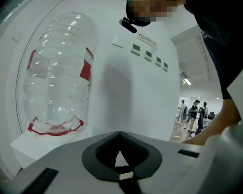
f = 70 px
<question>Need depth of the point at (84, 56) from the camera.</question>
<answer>16.3 centimeters</answer>
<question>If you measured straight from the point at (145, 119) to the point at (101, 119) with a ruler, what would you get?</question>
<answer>35.7 centimeters</answer>
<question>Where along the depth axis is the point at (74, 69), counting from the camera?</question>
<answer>15.0 centimeters</answer>
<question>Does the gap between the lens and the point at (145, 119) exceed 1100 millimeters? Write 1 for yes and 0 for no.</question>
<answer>0</answer>
